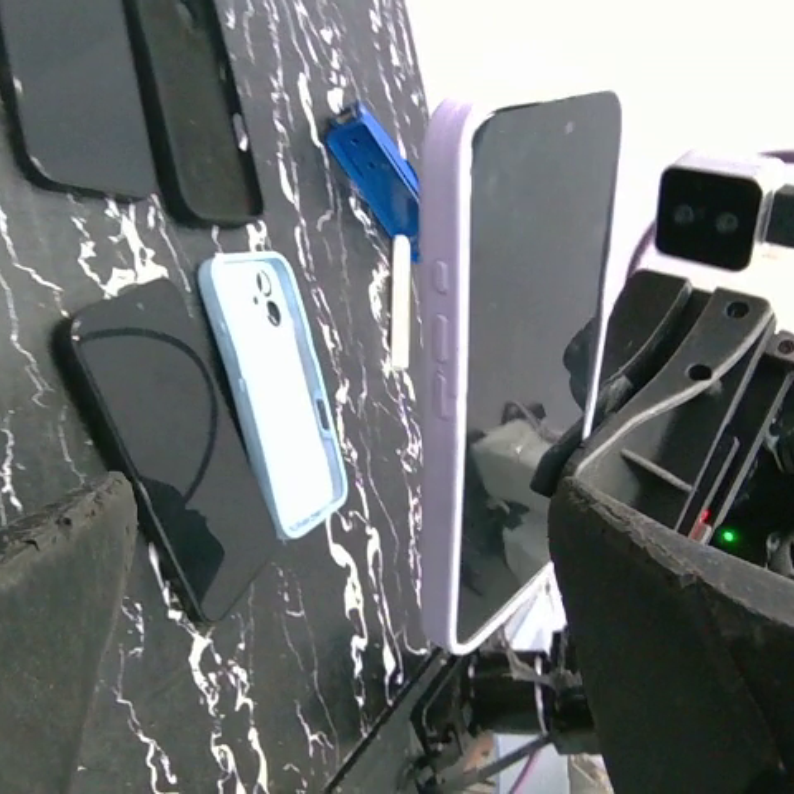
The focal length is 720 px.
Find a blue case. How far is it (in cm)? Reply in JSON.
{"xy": [366, 153], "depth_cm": 53.1}
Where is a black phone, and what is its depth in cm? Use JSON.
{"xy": [143, 364], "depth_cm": 30.1}
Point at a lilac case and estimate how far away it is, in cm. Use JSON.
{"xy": [444, 239], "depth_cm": 14.8}
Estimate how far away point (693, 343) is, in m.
0.262
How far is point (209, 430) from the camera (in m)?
0.335
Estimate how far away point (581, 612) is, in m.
0.125
